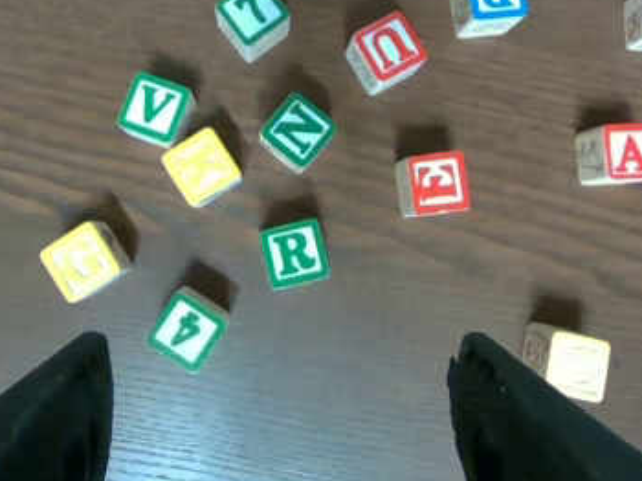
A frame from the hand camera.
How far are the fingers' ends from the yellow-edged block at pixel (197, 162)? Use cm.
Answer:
21.2cm
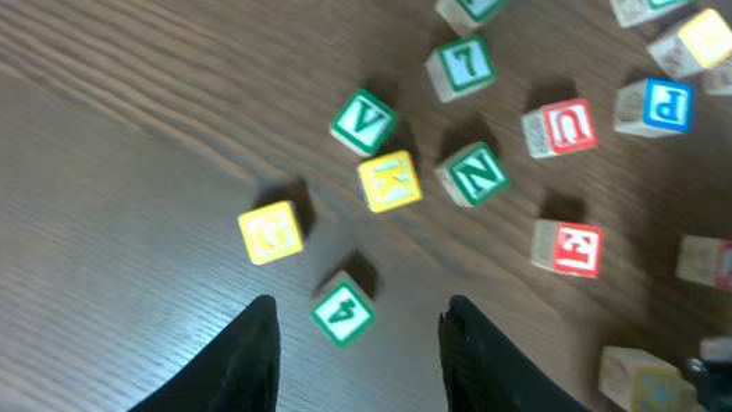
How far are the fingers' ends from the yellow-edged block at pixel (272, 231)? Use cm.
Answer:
17.3cm
